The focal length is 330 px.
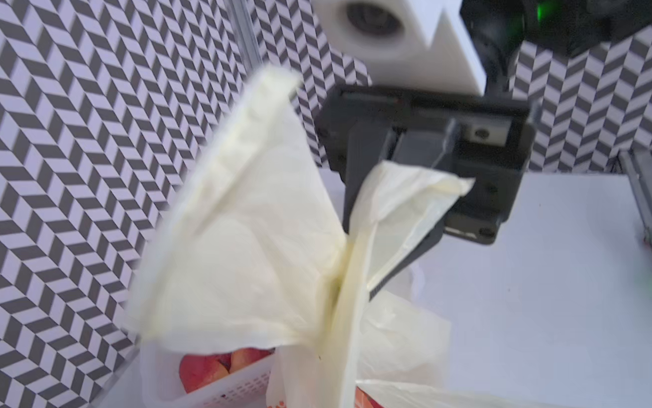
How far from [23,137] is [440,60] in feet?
1.63

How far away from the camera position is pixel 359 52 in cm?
12.0

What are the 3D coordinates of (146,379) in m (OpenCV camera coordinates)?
(-0.204, 0.188, 0.347)

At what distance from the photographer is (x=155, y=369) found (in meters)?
0.36

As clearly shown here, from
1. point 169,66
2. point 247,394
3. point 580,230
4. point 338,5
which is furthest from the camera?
point 169,66

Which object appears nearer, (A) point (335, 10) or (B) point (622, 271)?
(A) point (335, 10)

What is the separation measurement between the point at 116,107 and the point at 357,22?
0.53 m

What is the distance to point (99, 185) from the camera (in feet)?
1.61

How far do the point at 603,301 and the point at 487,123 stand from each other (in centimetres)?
43.1

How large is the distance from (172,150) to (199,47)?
7.96 inches

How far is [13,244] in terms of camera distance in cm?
39.0

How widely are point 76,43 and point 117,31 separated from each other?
2.78 inches

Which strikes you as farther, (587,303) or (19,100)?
(587,303)

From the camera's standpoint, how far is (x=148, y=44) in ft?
1.85

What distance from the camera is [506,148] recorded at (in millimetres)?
160

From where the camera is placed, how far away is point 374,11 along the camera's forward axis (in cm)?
10.4

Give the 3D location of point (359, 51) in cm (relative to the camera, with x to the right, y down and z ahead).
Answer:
(1.1, -4.7, 12.0)

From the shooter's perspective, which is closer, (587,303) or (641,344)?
(641,344)

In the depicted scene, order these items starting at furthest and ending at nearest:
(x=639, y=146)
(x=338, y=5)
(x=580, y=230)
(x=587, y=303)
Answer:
(x=639, y=146) > (x=580, y=230) > (x=587, y=303) > (x=338, y=5)

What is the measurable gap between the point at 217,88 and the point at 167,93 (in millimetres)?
135

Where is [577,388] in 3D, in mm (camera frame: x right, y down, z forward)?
(276, 192, 371)

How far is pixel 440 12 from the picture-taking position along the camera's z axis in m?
0.11

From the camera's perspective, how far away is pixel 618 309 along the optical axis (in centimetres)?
43.4
